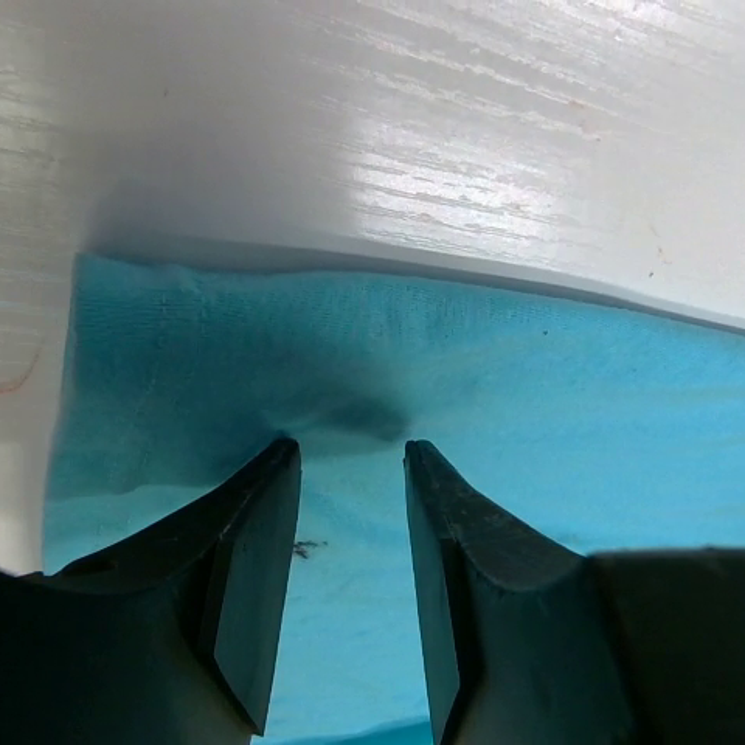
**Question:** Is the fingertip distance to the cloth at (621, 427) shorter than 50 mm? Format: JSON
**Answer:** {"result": false}

